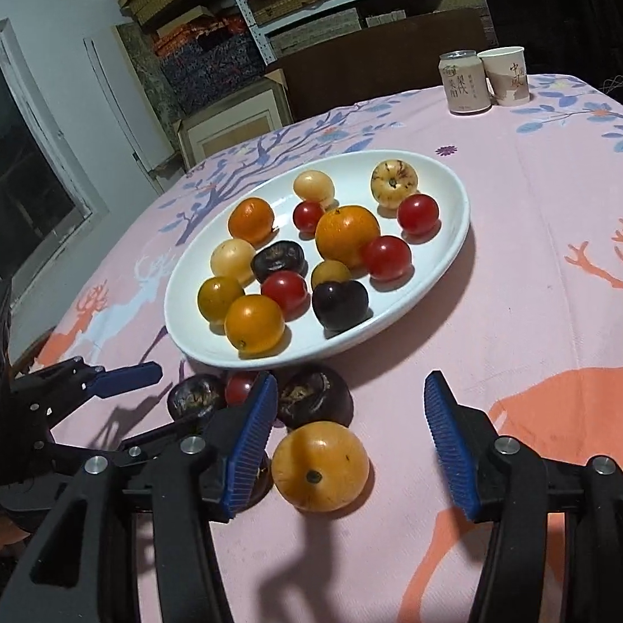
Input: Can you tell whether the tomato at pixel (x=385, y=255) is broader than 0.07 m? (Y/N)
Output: N
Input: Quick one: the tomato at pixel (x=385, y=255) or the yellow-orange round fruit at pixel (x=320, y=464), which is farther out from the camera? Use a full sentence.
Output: Seen from the camera, of the yellow-orange round fruit at pixel (x=320, y=464) and the tomato at pixel (x=385, y=255) the further one is the tomato.
